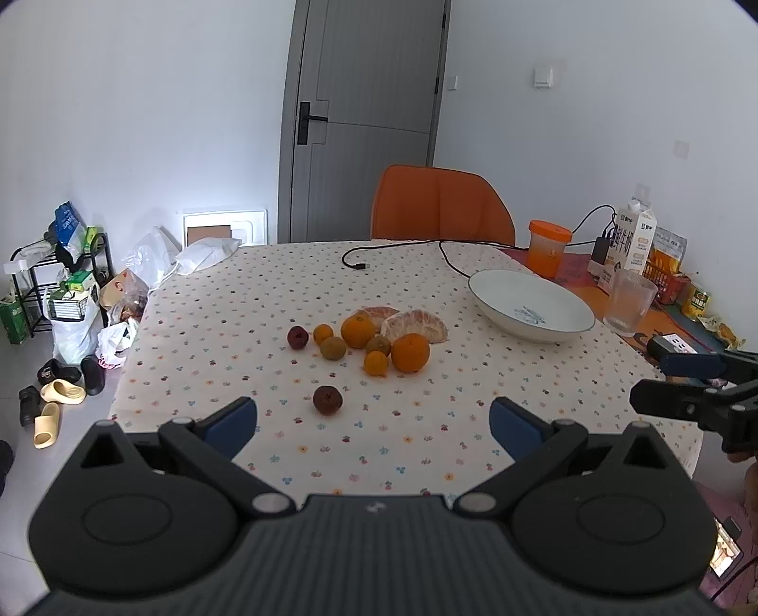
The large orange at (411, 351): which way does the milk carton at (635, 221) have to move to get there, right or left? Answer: left
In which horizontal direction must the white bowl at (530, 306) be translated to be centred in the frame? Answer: left
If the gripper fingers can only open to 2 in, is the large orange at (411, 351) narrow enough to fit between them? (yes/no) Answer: Yes
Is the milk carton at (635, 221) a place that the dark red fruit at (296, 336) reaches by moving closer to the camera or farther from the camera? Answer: farther
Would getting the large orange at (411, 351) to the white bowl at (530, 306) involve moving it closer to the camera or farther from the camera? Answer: farther
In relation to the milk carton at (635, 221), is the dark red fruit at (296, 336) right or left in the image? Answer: left
